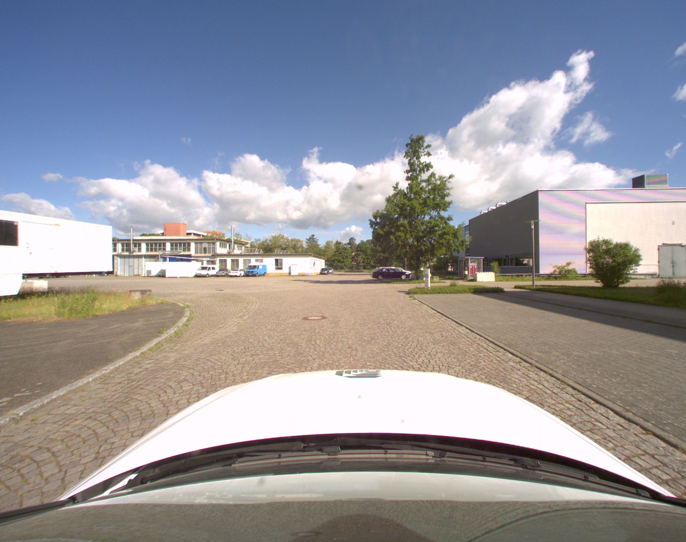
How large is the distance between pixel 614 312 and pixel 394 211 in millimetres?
19027

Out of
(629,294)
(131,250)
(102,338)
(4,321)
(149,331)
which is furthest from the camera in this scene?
(131,250)

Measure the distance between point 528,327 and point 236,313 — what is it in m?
8.99

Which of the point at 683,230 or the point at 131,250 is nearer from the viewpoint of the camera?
the point at 683,230

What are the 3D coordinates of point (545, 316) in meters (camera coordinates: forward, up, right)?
(7.83, -1.30, 5.91)

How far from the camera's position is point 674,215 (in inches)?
988

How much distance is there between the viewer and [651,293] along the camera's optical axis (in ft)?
38.6

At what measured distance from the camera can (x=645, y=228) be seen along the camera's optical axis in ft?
82.9

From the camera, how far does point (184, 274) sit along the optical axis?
4854 cm

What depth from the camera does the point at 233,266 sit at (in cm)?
5566

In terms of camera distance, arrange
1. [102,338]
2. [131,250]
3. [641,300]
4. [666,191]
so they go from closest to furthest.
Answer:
[102,338] → [641,300] → [666,191] → [131,250]

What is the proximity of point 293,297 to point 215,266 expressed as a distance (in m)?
41.9

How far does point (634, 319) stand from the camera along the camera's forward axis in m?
6.91

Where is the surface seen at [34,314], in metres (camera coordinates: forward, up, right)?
(9.11, -1.34, -9.65)

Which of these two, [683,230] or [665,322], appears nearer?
[665,322]

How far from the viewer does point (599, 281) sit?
1490 cm

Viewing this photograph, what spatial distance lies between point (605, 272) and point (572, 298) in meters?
5.52

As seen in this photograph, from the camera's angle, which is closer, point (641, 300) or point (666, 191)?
point (641, 300)

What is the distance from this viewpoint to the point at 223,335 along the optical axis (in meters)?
6.87

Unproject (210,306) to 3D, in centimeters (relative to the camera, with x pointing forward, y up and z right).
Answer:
(1219, -151, -571)

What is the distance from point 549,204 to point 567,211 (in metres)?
1.87

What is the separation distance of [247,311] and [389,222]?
57.9ft

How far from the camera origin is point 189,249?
184 feet
